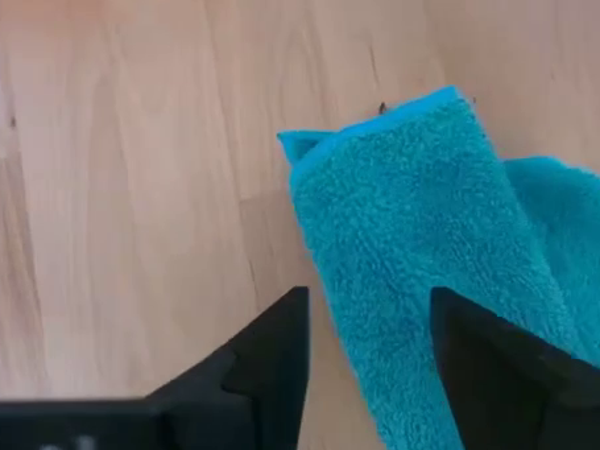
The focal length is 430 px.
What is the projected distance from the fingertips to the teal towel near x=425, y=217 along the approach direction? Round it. Around 0.04 meters.
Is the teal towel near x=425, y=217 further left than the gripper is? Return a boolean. False
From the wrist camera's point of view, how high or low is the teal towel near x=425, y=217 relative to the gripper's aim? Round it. Up by 0.01 meters.
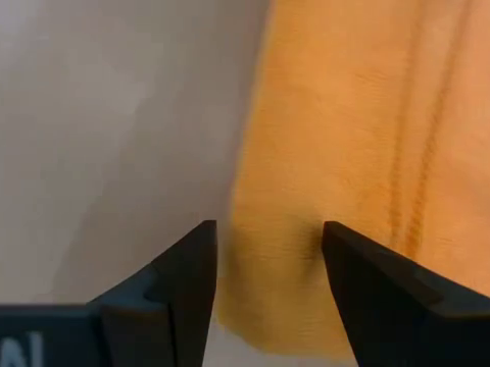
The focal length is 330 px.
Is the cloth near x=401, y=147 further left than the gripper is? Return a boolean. False
